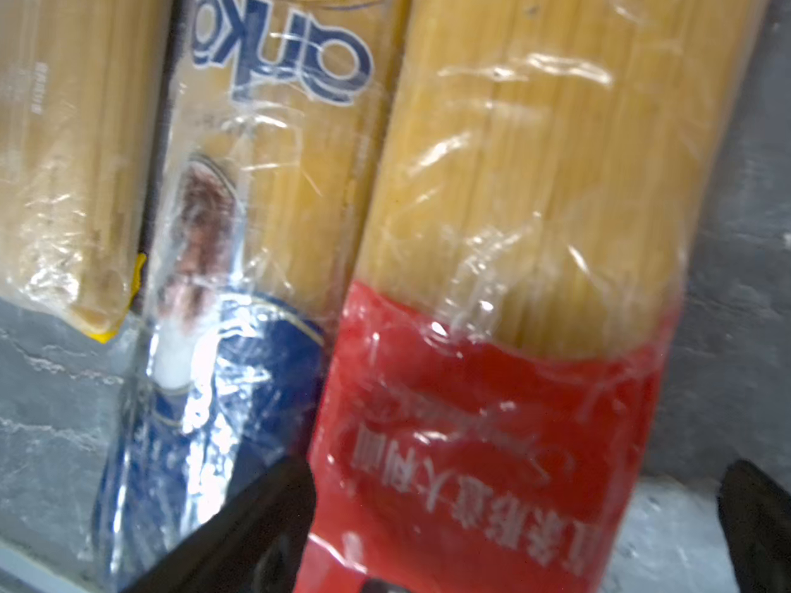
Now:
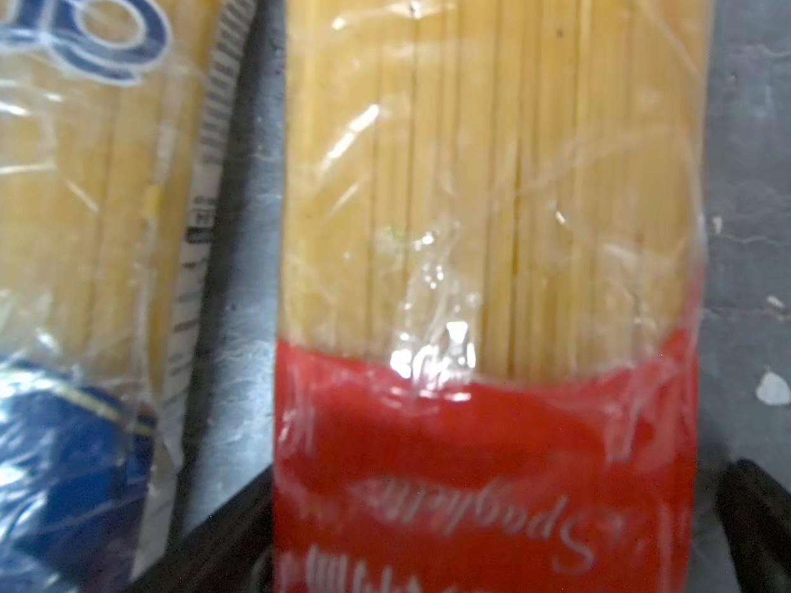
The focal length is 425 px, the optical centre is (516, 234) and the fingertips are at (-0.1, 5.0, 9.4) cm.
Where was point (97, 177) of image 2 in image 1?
[322, 172]
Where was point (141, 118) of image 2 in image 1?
[350, 129]
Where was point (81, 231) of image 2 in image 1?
[311, 210]
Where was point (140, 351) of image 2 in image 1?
[337, 298]
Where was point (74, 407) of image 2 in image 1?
[300, 333]
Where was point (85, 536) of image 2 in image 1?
[299, 424]
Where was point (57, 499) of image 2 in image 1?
[286, 394]
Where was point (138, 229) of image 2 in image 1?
[342, 210]
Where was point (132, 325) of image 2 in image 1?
[335, 279]
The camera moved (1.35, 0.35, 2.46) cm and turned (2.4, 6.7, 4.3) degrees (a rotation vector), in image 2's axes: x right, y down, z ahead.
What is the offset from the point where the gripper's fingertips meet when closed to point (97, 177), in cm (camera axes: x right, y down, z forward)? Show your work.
In image 1: (322, 172)
Lens distortion: small
With the camera's turn undone = (322, 172) rotated by (-2.4, -6.7, -4.3) degrees = (256, 204)
Parallax in x = 256 − 97 = 159 px
Pixels from centre = 256 − 516 = -260 px
Depth = (focal length × move right − pixels from centre × move ahead) ÷ parallax = (425 × 1.35 − (-260) × 2.46) ÷ 159 = (573.75 − (-639.6)) ÷ 159 = 1213.35 ÷ 159 = 7.6 cm
Right of the camera = (x − centre x) × depth ÷ focal length = (97 − 516) × 7.6 ÷ 425 = -7.5 cm
Down from the camera = (y − centre y) × depth ÷ focal length = (177 − 234) × 7.6 ÷ 425 = -1.0 cm
From the fingertips = (right, down, depth) − fingertips = (-7.5, -1.0, 7.6) − (-0.1, 5.0, 9.4) = (-7.4, -6.0, -1.8) cm
Between the fingers? no
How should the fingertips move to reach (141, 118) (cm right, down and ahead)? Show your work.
In image 1: (350, 129)
Lens distortion: small
With the camera's turn undone = (350, 129) rotated by (-2.4, -6.7, -4.3) degrees = (284, 158)
Parallax in x = 284 − 141 = 143 px
Pixels from centre = 284 − 516 = -232 px
Depth = (focal length × move right − pixels from centre × move ahead) ÷ parallax = (425 × 1.35 − (-232) × 2.46) ÷ 143 = (573.75 − (-570.72)) ÷ 143 = 1144.47 ÷ 143 = 8.0 cm
Right of the camera = (x − centre x) × depth ÷ focal length = (141 − 516) × 8.0 ÷ 425 = -7.1 cm
Down from the camera = (y − centre y) × depth ÷ focal length = (118 − 234) × 8.0 ÷ 425 = -2.2 cm
From the fingertips = (right, down, depth) − fingertips = (-7.1, -2.2, 8.0) − (-0.1, 5.0, 9.4) = (-7.0, -7.2, -1.4) cm
Between the fingers? no
